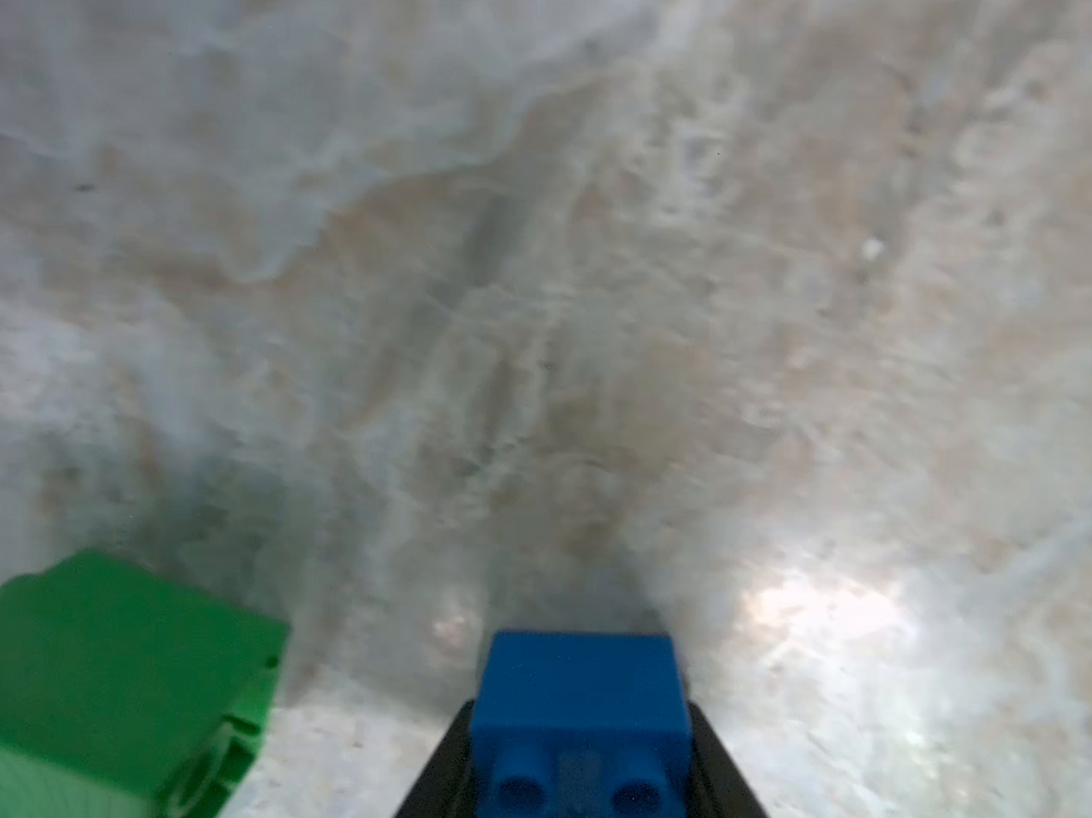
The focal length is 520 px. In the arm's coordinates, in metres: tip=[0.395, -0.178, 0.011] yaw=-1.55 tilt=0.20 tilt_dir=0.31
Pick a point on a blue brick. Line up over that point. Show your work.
Blue brick: pixel (580, 722)
Going straight down, the gripper lands at: (577, 717)
Gap right in the image ≈ 0.001 m
Gap up in the image ≈ 0.016 m
Image right, in the arm's axes = (cos(yaw), sin(yaw)) = (cos(-1.55), sin(-1.55)) = (0.021, -1.000)
Image up, in the arm's axes = (-sin(yaw), cos(yaw)) = (1.000, 0.021)
Move = gap right × image right + gap up × image up = 0.001 × (0.021, -1.000) + 0.016 × (1.000, 0.021) = (0.016, -0.001) m
New position = tip + move = (0.395, -0.178) + (0.016, -0.001) = (0.411, -0.179) m
Length of the move = √(0.016² + (-0.001)²) = 0.016 m
Already lined up (within 0.02 m)? 0.016 < 0.02, so yes
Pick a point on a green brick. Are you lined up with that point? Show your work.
Green brick: pixel (61, 711)
Going straight down, the gripper lands at: (577, 717)
Gap right in the image ≈ -0.071 m
Gap up in the image ≈ 0.018 m
Image right, in the arm's axes = (cos(yaw), sin(yaw)) = (cos(-1.55), sin(-1.55)) = (0.021, -1.000)
Image up, in the arm's axes = (-sin(yaw), cos(yaw)) = (1.000, 0.021)
Move = gap right × image right + gap up × image up = -0.071 × (0.021, -1.000) + 0.018 × (1.000, 0.021) = (0.017, 0.071) m
New position = tip + move = (0.395, -0.178) + (0.017, 0.071) = (0.412, -0.107) m
Length of the move = √(0.017² + 0.071²) = 0.073 m
Lined up (within 0.02 m)? 0.073 ≥ 0.02, so no
